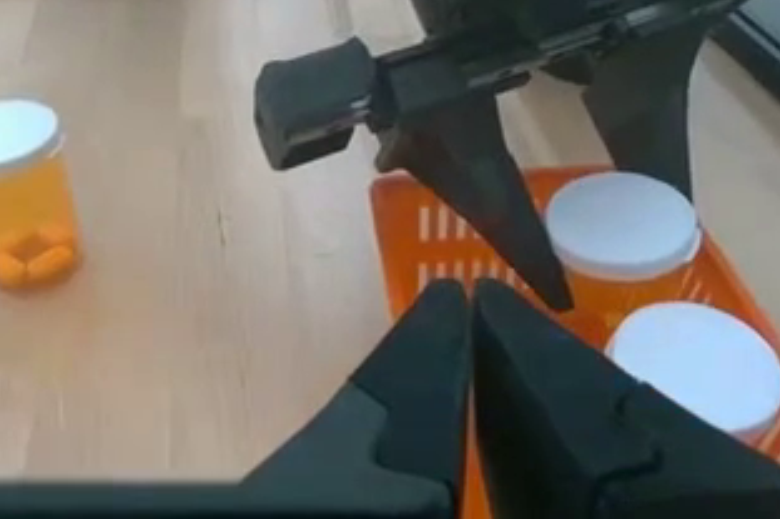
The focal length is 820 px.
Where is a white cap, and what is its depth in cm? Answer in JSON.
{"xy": [620, 219], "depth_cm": 26.0}
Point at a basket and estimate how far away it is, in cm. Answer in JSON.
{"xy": [430, 246], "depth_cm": 30.7}
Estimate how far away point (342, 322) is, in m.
0.32
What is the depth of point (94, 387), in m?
0.29
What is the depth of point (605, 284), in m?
0.25
